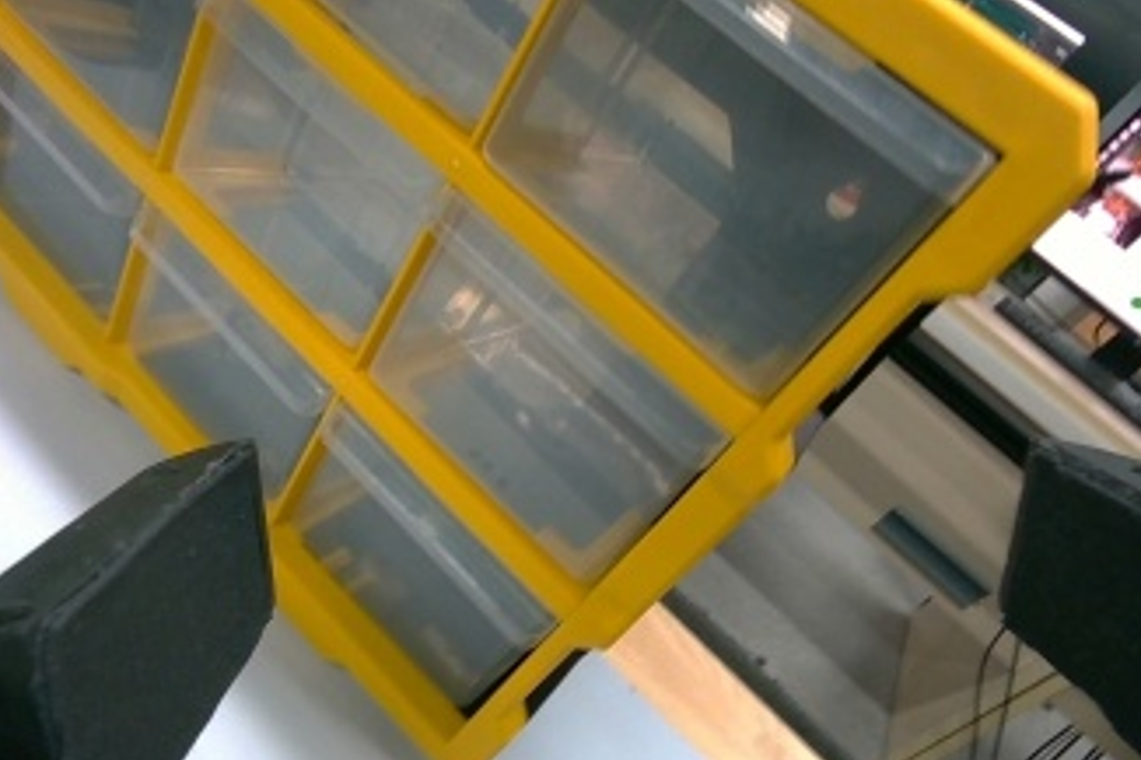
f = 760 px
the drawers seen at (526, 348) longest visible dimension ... 4.5in.
